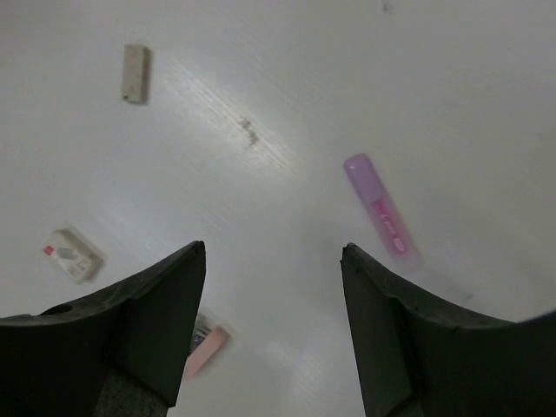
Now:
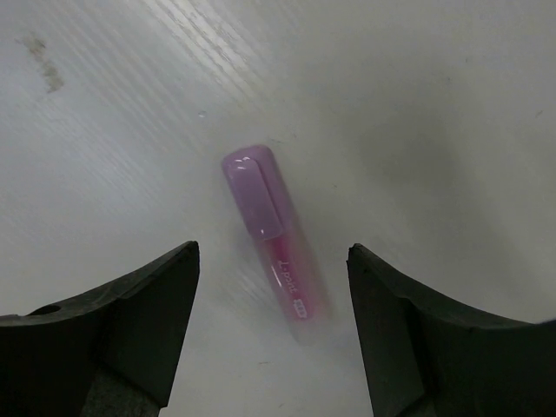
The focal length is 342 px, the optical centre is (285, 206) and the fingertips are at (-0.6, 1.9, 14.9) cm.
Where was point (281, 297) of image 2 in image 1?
[383, 236]
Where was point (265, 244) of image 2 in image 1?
[371, 204]
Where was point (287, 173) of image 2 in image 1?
[376, 168]
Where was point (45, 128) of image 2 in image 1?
[247, 163]
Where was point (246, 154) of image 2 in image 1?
[354, 159]
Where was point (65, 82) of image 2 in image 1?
[259, 138]
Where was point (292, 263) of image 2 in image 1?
[391, 215]
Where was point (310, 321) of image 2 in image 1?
[406, 255]
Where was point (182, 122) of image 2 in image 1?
[318, 149]
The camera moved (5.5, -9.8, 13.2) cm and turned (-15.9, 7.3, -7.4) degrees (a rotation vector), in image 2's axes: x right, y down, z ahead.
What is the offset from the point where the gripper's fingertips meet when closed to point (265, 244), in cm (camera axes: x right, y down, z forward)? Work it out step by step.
Same point in image 1: (371, 204)
Lens distortion: small
Without the rotation = (371, 204) rotated by (15.9, -7.3, 7.4) degrees = (334, 116)
Disparity in y = 116 - 244 = -128 px
Pixels from centre = 116 - 206 = -90 px
Depth = (focal length * move down - pixels from centre * move ahead) / disparity = (342 * (-9.8) - (-90) * 13.2) / (-128) = (-3351.6 - (-1188)) / (-128) = -2163.6 / (-128) = 16.9 cm
Right of the camera = (x - centre x) * depth / focal length = (265 - 285) * 16.9 / 342 = -1.0 cm
Down from the camera = (y - centre y) * depth / focal length = (244 - 206) * 16.9 / 342 = 1.9 cm
Offset = (right, down, depth) - fingertips = (-1.0, 1.9, 16.9) - (-0.6, 1.9, 14.9) = (-0.4, 0.0, 2.0) cm
Between the fingers? maybe
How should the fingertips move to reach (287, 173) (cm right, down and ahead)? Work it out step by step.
Same point in image 1: (376, 168)
Lens distortion: small
Without the rotation = (376, 168) rotated by (15.9, -7.3, 7.4) degrees = (346, 79)
Disparity in y = 79 - 173 = -94 px
Pixels from centre = 79 - 206 = -127 px
Depth = (focal length * move down - pixels from centre * move ahead) / disparity = (342 * (-9.8) - (-127) * 13.2) / (-94) = (-3351.6 - (-1676.4)) / (-94) = -1675.2 / (-94) = 17.8 cm
Right of the camera = (x - centre x) * depth / focal length = (287 - 285) * 17.8 / 342 = 0.1 cm
Down from the camera = (y - centre y) * depth / focal length = (173 - 206) * 17.8 / 342 = -1.7 cm
Offset = (right, down, depth) - fingertips = (0.1, -1.7, 17.8) - (-0.6, 1.9, 14.9) = (0.7, -3.6, 2.9) cm
Between the fingers? no
